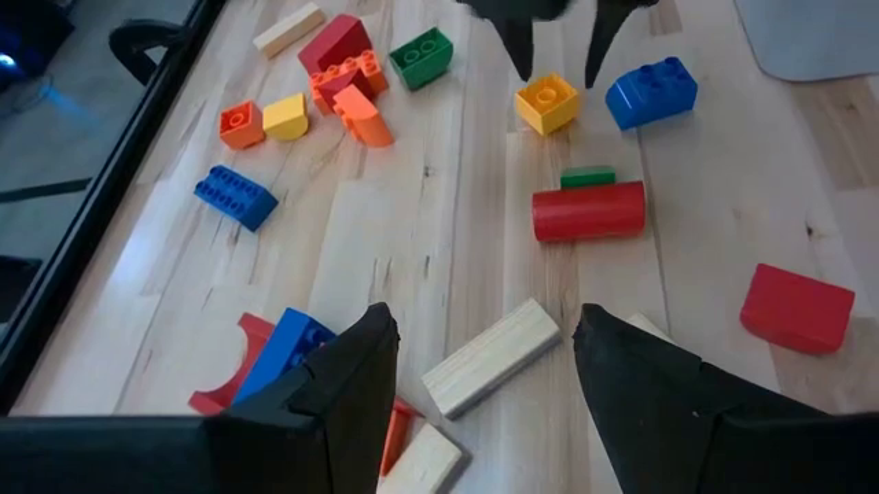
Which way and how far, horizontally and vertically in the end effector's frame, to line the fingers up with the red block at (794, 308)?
You'd move 0.15 metres right and 0.04 metres down.
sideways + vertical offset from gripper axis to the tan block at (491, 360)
You'd move 0.01 metres right and 0.08 metres down.
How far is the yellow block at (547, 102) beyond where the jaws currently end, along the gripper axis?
That'd be 0.22 metres.
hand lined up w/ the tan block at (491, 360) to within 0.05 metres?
No.
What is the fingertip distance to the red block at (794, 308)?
My estimate: 0.18 metres.
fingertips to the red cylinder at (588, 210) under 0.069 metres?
No.
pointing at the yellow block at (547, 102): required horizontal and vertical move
Approximately 0.06 metres right and 0.05 metres up.
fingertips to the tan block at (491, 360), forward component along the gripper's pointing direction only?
0.10 metres ahead.
